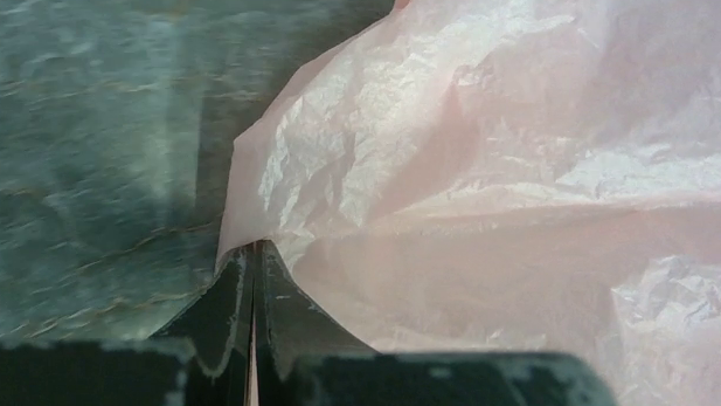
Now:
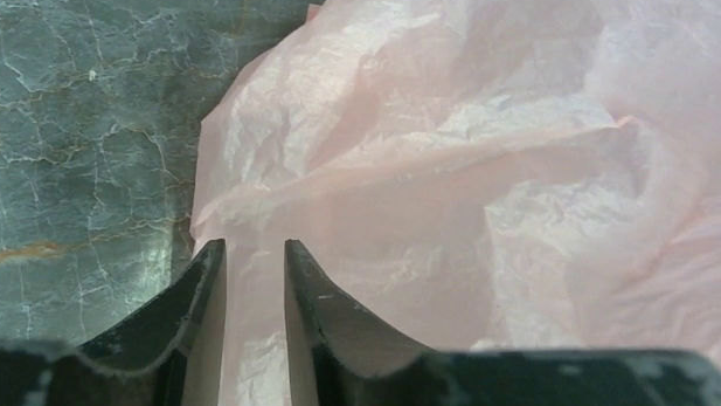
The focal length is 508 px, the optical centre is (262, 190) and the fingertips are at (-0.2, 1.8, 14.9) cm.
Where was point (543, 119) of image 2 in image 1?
[709, 182]
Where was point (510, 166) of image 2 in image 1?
[649, 234]
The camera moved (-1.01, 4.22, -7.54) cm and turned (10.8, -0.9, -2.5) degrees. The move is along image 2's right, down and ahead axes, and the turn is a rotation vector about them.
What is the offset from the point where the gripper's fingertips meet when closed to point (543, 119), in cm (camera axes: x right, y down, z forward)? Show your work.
Same point in image 1: (709, 182)
Lens distortion: small
Corrected for the turn = (709, 182) rotated by (-10.8, 0.9, 2.5) degrees = (730, 300)
Disparity in x = 730 - 543 = 187 px
Pixels from centre = 730 - 262 = 468 px
Depth = (focal length × move right - pixels from centre × move ahead) / disparity = (508 × (-1.01) - 468 × (-7.54)) / 187 = (-513.08 - (-3528.72)) / 187 = 3015.64 / 187 = 16.1 cm
Right of the camera = (x - centre x) × depth / focal length = (543 - 262) × 16.1 / 508 = 8.9 cm
Down from the camera = (y - centre y) × depth / focal length = (119 - 190) × 16.1 / 508 = -2.3 cm
From the fingertips = (right, down, depth) - fingertips = (8.9, -2.3, 16.1) - (-0.2, 1.8, 14.9) = (9.1, -4.1, 1.2) cm
Between the fingers? no
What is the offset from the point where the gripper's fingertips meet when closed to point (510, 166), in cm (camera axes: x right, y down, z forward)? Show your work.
Same point in image 1: (649, 234)
Lens distortion: small
Corrected for the turn = (649, 234) rotated by (-10.8, 0.9, 2.5) degrees = (673, 353)
Disparity in y = 353 - 166 = 187 px
Pixels from centre = 353 - 190 = 163 px
Depth = (focal length × move down - pixels from centre × move ahead) / disparity = (508 × 4.22 - 163 × (-7.54)) / 187 = (2143.76 - (-1229.02)) / 187 = 3372.78 / 187 = 18.0 cm
Right of the camera = (x - centre x) × depth / focal length = (510 - 262) × 18.0 / 508 = 8.8 cm
Down from the camera = (y - centre y) × depth / focal length = (166 - 190) × 18.0 / 508 = -0.9 cm
From the fingertips = (right, down, depth) - fingertips = (8.8, -0.9, 18.0) - (-0.2, 1.8, 14.9) = (9.0, -2.7, 3.1) cm
Between the fingers? no
